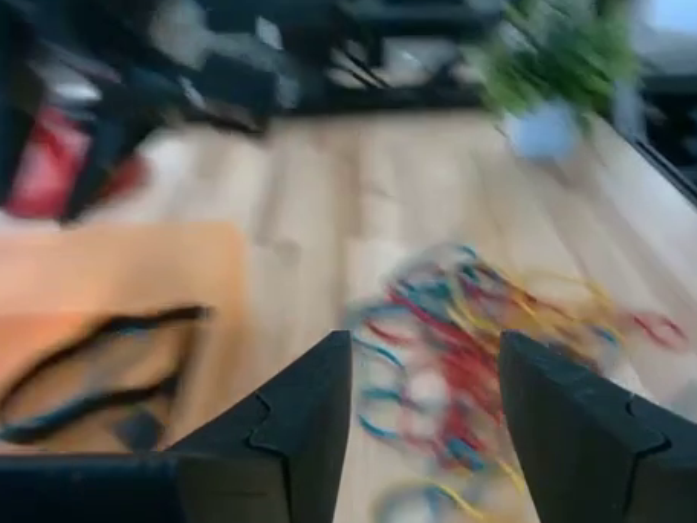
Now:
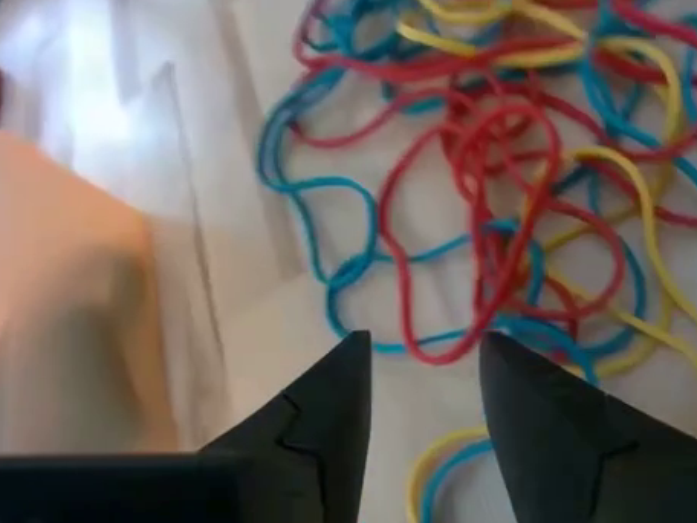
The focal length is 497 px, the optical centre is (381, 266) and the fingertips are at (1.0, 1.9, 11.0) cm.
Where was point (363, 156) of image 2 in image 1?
[402, 350]
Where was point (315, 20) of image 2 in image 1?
[399, 280]
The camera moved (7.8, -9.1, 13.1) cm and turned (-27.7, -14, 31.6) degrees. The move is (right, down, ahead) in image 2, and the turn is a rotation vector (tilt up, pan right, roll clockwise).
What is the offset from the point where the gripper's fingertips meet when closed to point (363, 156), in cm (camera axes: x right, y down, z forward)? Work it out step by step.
Same point in image 1: (402, 350)
Lens distortion: small
With the camera's turn undone = (402, 350) rotated by (27.7, 14, -31.6) degrees = (503, 51)
Shift in x = 503 - 363 = 140 px
Pixels from centre = 503 - 381 = 122 px
Depth = (focal length * move right - pixels from centre * move ahead) / shift = (497 * 7.8 - 122 * 13.1) / 140 = (3876.6 - 1598.2) / 140 = 2278.4 / 140 = 16.3 cm
Right of the camera = (x - centre x) * depth / focal length = (363 - 381) * 16.3 / 497 = -0.6 cm
Down from the camera = (y - centre y) * depth / focal length = (156 - 266) * 16.3 / 497 = -3.6 cm
Offset = (right, down, depth) - fingertips = (-0.6, -3.6, 16.3) - (1.0, 1.9, 11.0) = (-1.6, -5.5, 5.3) cm
Between the fingers? no
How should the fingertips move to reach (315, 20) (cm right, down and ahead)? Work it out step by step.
Same point in image 1: (399, 280)
Lens distortion: small
With the camera's turn undone = (399, 280) rotated by (27.7, 14, -31.6) degrees = (462, -21)
Shift in x = 462 - 315 = 147 px
Pixels from centre = 462 - 381 = 81 px
Depth = (focal length * move right - pixels from centre * move ahead) / shift = (497 * 7.8 - 81 * 13.1) / 147 = (3876.6 - 1061.1) / 147 = 2815.5 / 147 = 19.2 cm
Right of the camera = (x - centre x) * depth / focal length = (315 - 381) * 19.2 / 497 = -2.5 cm
Down from the camera = (y - centre y) * depth / focal length = (20 - 266) * 19.2 / 497 = -9.5 cm
Offset = (right, down, depth) - fingertips = (-2.5, -9.5, 19.2) - (1.0, 1.9, 11.0) = (-3.5, -11.4, 8.2) cm
Between the fingers? no
